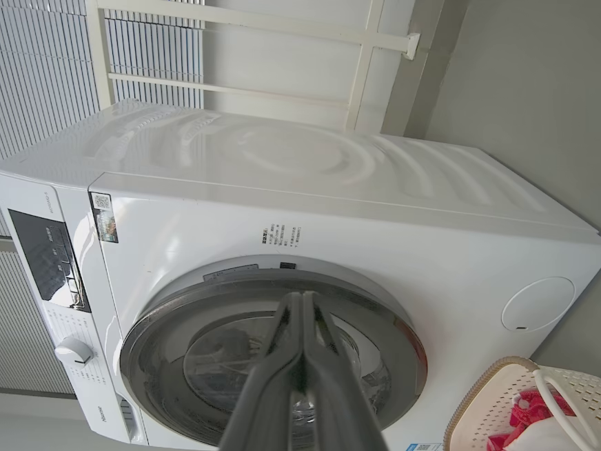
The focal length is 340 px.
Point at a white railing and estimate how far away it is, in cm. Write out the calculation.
Position in the image: (364, 36)
Opposite edges: (93, 64), (369, 64)
Size in the image = 369 - 93 = 276 px
Actual size ≈ 78.7 cm
Depth = focal length * actual size / size in the image = 340 * 78.7 / 276 = 96.9 cm
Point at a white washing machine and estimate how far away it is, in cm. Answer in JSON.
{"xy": [189, 212], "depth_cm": 38.2}
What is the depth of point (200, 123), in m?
0.599
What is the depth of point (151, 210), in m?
0.384
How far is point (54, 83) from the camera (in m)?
1.083
